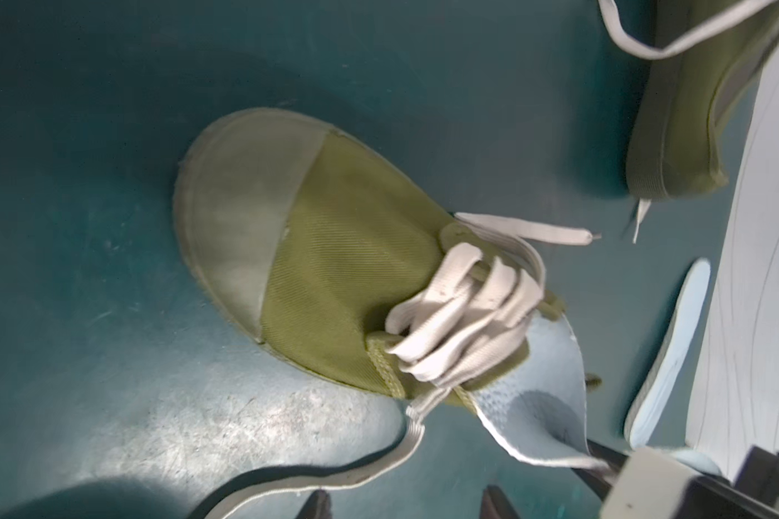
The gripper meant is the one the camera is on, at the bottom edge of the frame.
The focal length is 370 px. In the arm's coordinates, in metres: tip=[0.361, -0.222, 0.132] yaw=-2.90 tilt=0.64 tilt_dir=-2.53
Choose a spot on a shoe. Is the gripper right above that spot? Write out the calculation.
Shoe: at (396, 296)
Where the gripper would land: (270, 360)
Gap right in the image ≈ 0.041 m
Gap up in the image ≈ 0.036 m
Image right, in the arm's axes = (cos(yaw), sin(yaw)) = (cos(-2.90), sin(-2.90)) = (-0.971, -0.239)
Image up, in the arm's axes = (-sin(yaw), cos(yaw)) = (0.239, -0.971)
Move = gap right × image right + gap up × image up = 0.041 × (-0.971, -0.239) + 0.036 × (0.239, -0.971) = (-0.031, -0.045) m
Goal = tip + move = (0.361, -0.222) + (-0.031, -0.045) = (0.330, -0.267) m
Length of the move = √((-0.031)² + (-0.045)²) = 0.055 m
Lined up (within 0.02 m)? 0.055 ≥ 0.02, so no
